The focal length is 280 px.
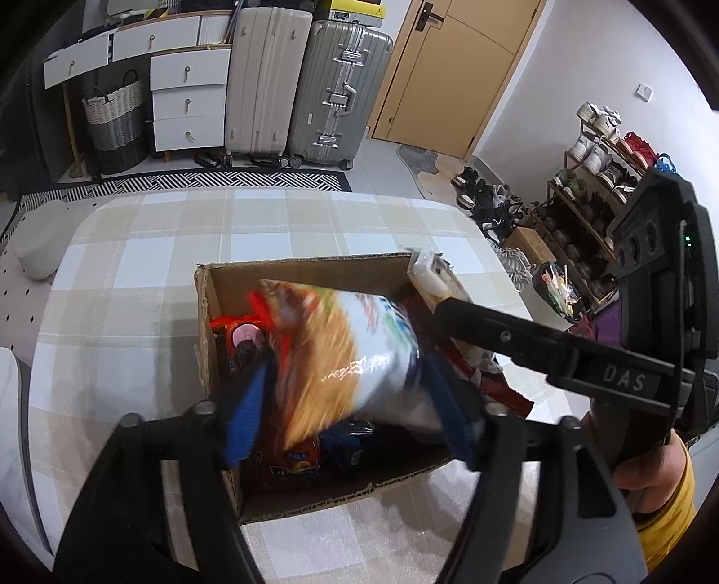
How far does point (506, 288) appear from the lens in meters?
0.407

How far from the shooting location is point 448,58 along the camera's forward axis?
1285mm

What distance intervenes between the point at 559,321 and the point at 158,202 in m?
1.068

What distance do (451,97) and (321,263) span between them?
6.578 feet

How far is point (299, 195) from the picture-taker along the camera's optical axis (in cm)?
40.7

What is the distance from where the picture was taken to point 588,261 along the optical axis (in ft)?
3.628

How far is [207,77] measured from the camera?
759mm

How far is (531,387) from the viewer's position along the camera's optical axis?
302 millimetres

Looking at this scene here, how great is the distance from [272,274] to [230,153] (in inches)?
46.13

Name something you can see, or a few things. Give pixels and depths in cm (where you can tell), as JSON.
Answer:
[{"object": "checked table", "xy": [135, 278], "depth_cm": 24.8}, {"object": "puffy chip bag", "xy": [355, 355]}, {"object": "open cardboard box", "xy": [310, 499]}]

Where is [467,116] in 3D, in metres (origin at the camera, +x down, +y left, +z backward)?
(-1.259, -0.881, -1.705)

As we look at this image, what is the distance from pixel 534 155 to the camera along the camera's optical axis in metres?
1.497

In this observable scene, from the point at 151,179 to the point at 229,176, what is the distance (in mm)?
383

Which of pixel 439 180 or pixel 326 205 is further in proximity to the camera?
pixel 439 180

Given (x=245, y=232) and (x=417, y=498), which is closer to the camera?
(x=417, y=498)

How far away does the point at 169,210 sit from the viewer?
320mm

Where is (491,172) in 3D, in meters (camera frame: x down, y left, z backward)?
(-0.881, -1.119, -1.894)
